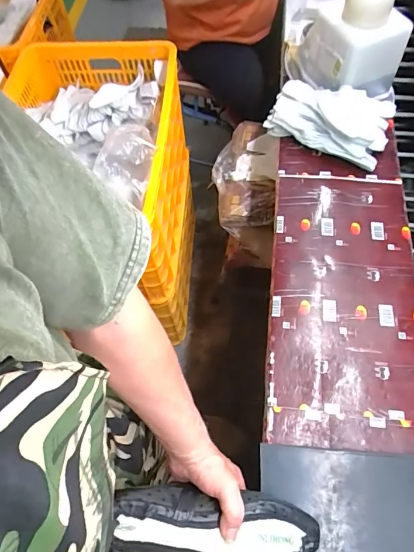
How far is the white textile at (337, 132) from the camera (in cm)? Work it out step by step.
Opposite edges: (276, 98), (387, 140)
Actual size ≈ 25.9 cm
Size in pixels = √((387 − 276)² + (140 − 98)²) = 119 px
Focal length ≈ 400 px
Distance from the camera = focal length × actual size ÷ size in pixels = 400 × 25.9 ÷ 119 = 87.1 cm
